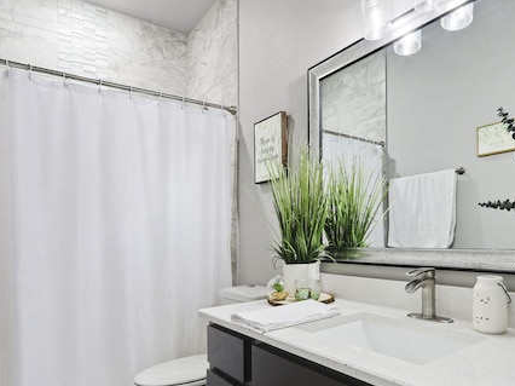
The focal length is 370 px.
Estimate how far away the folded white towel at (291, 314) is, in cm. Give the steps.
Endpoints: (241, 325), (335, 305)
Actual size: about 31.6 cm
Apparent size = sqrt((335 - 241)^2 + (325 - 305)^2) = 96 px
Distance = focal length * actual size / apparent size = 370 * 31.6 / 96 = 121.8 cm
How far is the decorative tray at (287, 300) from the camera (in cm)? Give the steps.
Endpoints: (266, 300), (334, 297)
Actual size: about 27.6 cm
Apparent size = sqrt((334 - 266)^2 + (300 - 297)^2) = 68 px
Distance = focal length * actual size / apparent size = 370 * 27.6 / 68 = 150.2 cm
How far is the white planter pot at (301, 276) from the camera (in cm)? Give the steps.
Endpoints: (282, 277), (320, 277)
Actual size: about 15.8 cm
Apparent size = 320 - 282 = 38 px
Distance = focal length * actual size / apparent size = 370 * 15.8 / 38 = 153.8 cm
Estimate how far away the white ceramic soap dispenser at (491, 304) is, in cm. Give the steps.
Endpoints: (491, 274), (491, 334)
Actual size: about 16.2 cm
Apparent size = 334 - 274 = 60 px
Distance = focal length * actual size / apparent size = 370 * 16.2 / 60 = 99.9 cm
